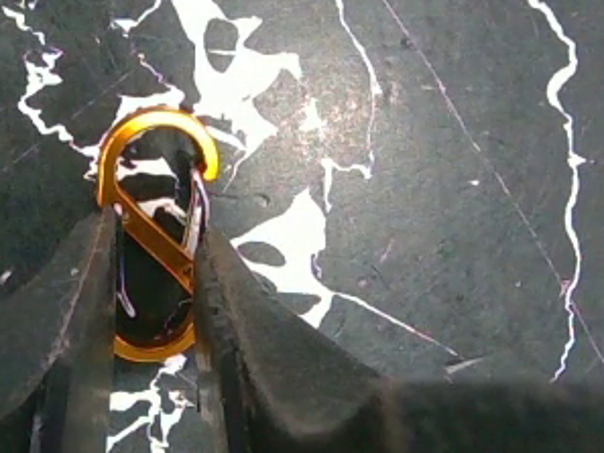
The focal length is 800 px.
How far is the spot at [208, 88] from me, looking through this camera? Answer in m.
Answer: 0.145 m, roughly.
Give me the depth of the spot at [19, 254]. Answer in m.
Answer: Around 0.149 m.
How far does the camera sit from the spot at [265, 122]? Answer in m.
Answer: That's 0.150 m.
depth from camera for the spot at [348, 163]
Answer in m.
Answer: 0.157 m from the camera.
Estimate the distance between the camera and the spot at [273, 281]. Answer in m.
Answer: Close to 0.163 m.
